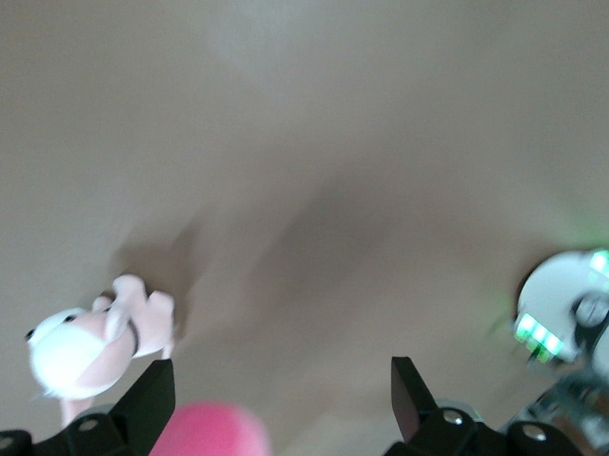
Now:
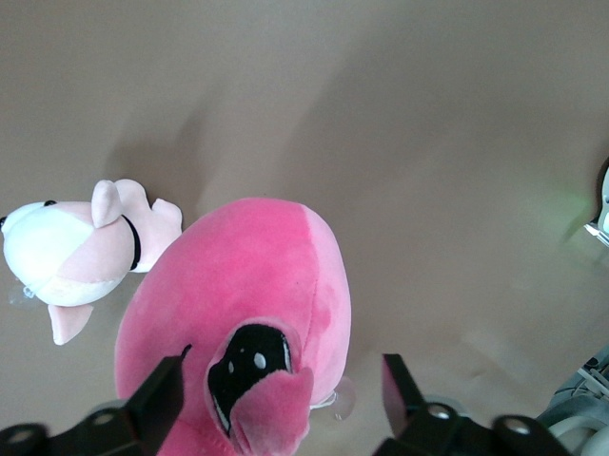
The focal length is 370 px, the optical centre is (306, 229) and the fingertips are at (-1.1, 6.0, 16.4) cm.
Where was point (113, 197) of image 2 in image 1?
[123, 319]
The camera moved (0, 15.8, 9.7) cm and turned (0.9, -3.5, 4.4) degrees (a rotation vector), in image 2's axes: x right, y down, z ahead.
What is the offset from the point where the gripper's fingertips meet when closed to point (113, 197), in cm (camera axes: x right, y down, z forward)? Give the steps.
Same point in image 1: (123, 319)
Lens distortion: small
With the camera's turn undone = (123, 319) rotated by (-0.9, 3.5, -4.4) degrees = (157, 335)
Disparity in y = 335 - 197 = 138 px
Pixels from centre = 335 - 229 = 106 px
Depth = (focal length · move down - pixels from centre · move ahead) / disparity = (370 · 15.8 - 106 · 9.7) / 138 = (5846 - 1028.2) / 138 = 4817.8 / 138 = 34.9 cm
Right of the camera ≈ -18.4 cm
Down from the camera ≈ -3.1 cm
Offset = (right, down, depth) - fingertips = (-18.4, -3.1, 34.9) - (-1.1, 6.0, 16.4) = (-17.3, -9.1, 18.5) cm
Between the fingers? no
